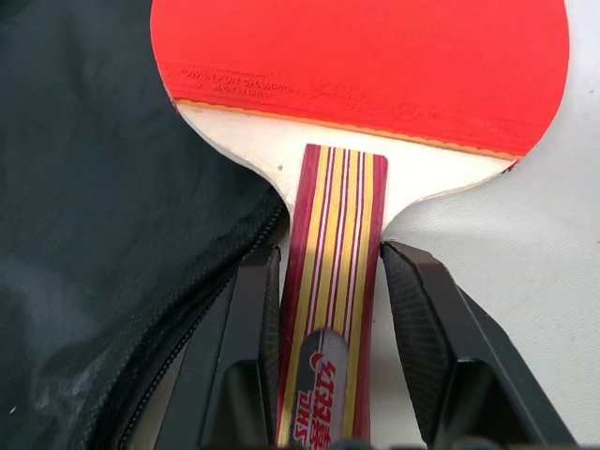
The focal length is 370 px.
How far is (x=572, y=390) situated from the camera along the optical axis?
10.6 cm

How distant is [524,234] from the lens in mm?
120

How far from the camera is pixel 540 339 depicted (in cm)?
10.9

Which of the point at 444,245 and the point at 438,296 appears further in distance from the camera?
the point at 444,245

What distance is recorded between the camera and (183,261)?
11.5 cm

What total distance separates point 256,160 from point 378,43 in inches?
2.17

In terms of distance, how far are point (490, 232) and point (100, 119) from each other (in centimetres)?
14.3

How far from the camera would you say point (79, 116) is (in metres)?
0.14

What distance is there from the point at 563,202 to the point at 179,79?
131mm

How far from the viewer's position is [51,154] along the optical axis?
131 millimetres

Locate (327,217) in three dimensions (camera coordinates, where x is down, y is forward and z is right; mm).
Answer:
(-2, 99, 9)

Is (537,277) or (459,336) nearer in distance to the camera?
(459,336)

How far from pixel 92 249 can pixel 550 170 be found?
15.6 cm

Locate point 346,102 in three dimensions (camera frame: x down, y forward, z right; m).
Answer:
(-0.037, 0.113, 0.016)

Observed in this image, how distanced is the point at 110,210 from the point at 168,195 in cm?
2.0

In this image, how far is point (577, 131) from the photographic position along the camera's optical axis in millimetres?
131

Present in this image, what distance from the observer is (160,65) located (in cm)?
11.3

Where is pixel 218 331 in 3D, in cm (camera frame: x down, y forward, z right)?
(1.9, 6.6, -1.4)

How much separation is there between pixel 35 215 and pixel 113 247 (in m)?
0.03

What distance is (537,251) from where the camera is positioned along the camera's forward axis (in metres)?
0.12
